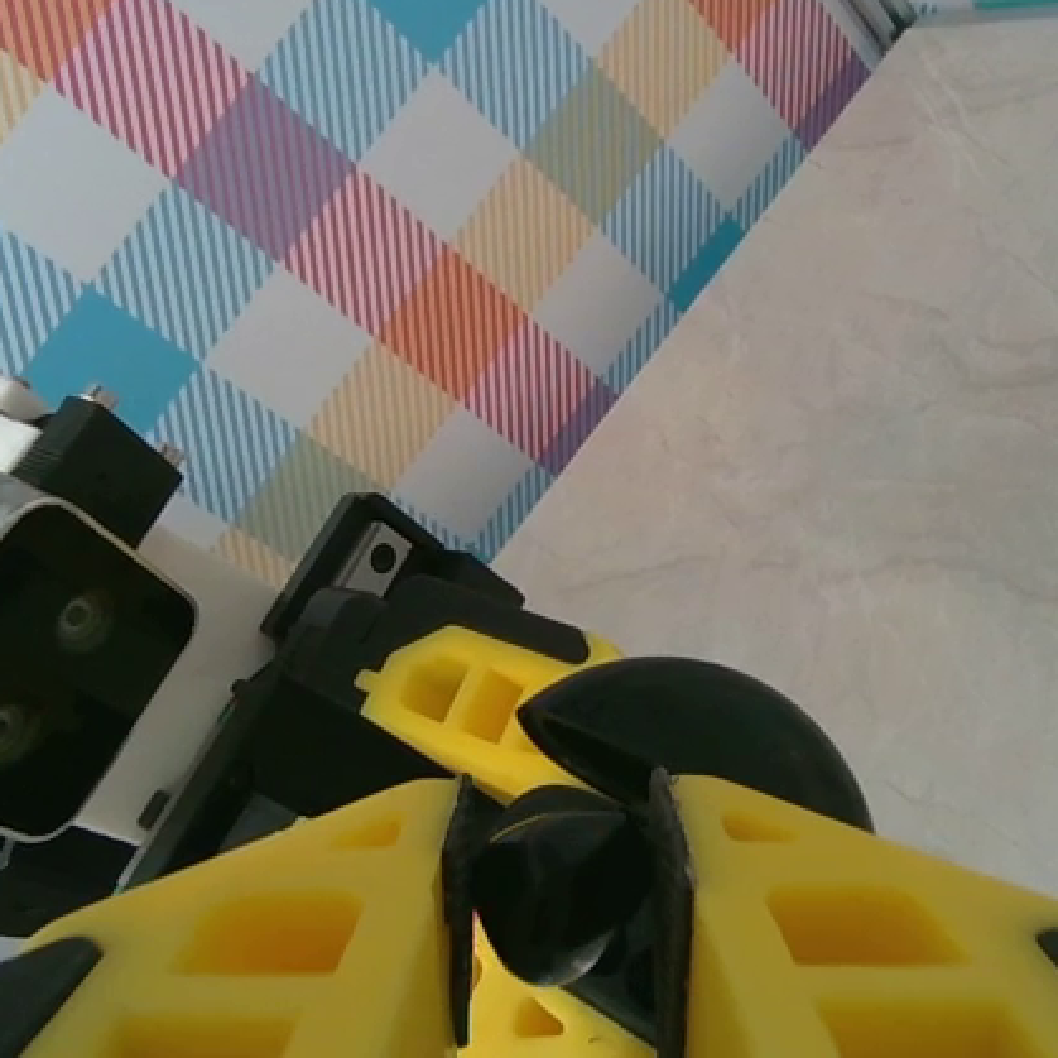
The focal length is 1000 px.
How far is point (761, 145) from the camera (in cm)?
82.0
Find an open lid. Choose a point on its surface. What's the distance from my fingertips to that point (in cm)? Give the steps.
Where the fingertips would meet: pixel (561, 829), depth ≈ 9.3 cm
Open lid: pixel (723, 731), depth ≈ 11.0 cm
Forward = object depth - fingertip depth = 11.0 - 9.3 = 1.7 cm
Right of the fingertips ≈ 1.8 cm
Down from the fingertips ≈ -0.4 cm
Distance = √(forward² + right² + down²) = √(1.7² + 1.8² + (-0.4)²) = 2.5 cm
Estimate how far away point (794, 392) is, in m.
0.627
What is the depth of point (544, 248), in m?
0.767
